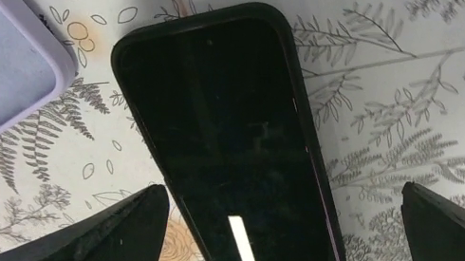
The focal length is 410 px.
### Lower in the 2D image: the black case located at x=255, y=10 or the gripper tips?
In the 2D image, the gripper tips appear lower than the black case located at x=255, y=10.

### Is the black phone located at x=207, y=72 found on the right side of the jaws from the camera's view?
No

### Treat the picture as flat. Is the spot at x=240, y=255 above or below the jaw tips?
In the picture, the spot at x=240, y=255 is below the jaw tips.

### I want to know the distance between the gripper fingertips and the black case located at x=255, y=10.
I estimate 6.6cm.

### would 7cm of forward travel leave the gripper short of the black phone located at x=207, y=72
No

